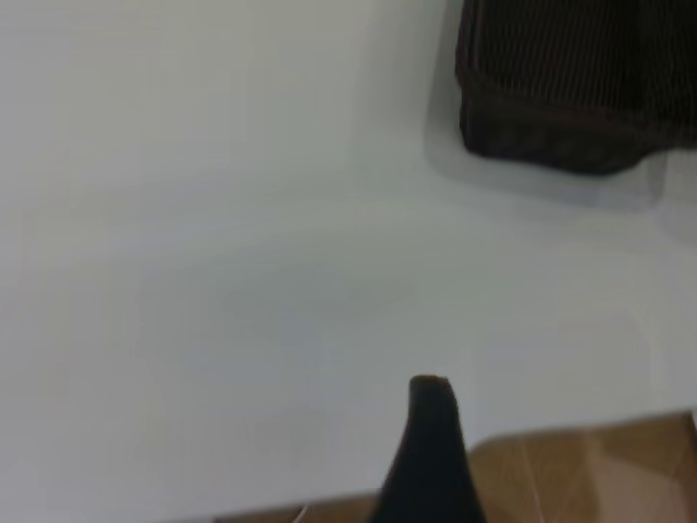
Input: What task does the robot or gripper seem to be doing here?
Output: It isn't clear from this frame, as the gripper is just over a mostly empty tabletop and nothing is visibly being held.
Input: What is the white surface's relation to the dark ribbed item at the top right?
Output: It's under the dark item.
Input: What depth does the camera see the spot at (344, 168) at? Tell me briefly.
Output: The spot at (344, 168) lies at roughly 57.1 centimeters from the camera.
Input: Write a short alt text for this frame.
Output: A blurry wrist-camera view of a mostly bare white tabletop with a dark ribbed object in the top right corner.
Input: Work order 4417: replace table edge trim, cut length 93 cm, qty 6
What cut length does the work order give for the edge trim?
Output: 93 cm
